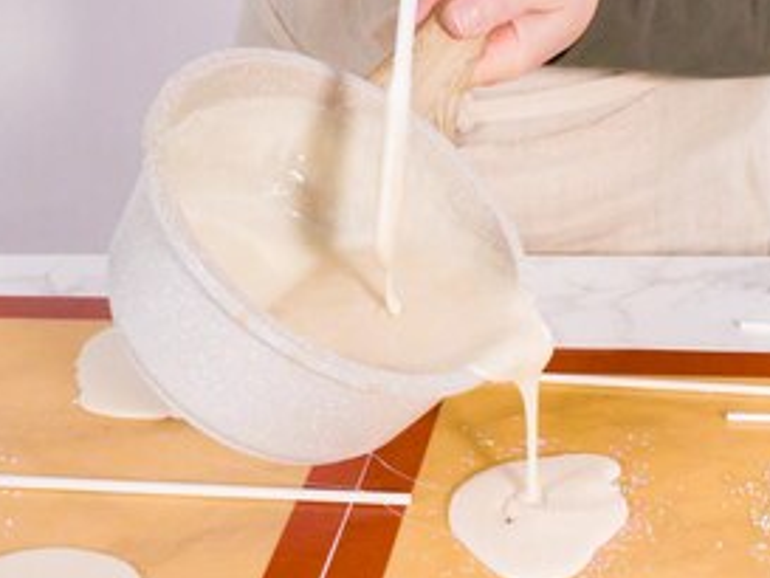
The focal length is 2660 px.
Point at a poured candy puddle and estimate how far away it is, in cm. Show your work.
Position in the image: (542, 520)
Endpoints: (455, 534), (627, 500)
Size in pixels = √((627 - 455)² + (534 - 500)²) = 175 px
True size ≈ 7.3 cm
Depth = focal length · true size / size in pixels = 2660 · 7.3 / 175 = 111.0 cm
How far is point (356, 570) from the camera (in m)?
1.077
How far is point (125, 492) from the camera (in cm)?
112.1
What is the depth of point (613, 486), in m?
1.124
